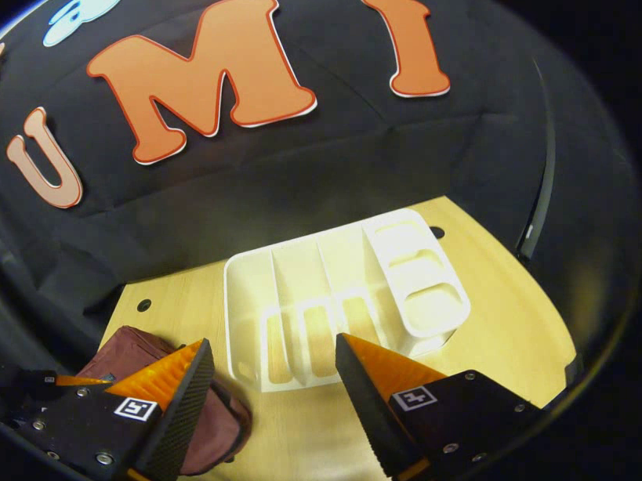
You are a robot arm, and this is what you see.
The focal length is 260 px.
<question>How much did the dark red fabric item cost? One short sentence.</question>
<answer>Can't tell its price from a photo.</answer>
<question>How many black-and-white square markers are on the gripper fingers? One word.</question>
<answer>Two</answer>
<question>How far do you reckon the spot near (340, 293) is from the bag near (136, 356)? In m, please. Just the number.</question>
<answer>0.429</answer>
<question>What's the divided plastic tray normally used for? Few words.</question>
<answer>Sorting cutlery or small items</answer>
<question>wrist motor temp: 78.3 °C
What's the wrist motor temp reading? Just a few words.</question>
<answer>78.3 °C</answer>
